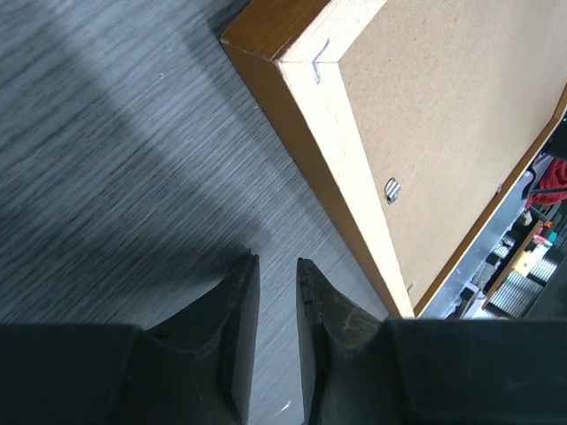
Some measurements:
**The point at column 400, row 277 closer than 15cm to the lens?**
no

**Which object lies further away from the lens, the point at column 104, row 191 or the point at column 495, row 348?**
the point at column 104, row 191

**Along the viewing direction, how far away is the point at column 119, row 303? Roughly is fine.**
11cm

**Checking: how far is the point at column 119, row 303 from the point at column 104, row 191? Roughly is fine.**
4cm

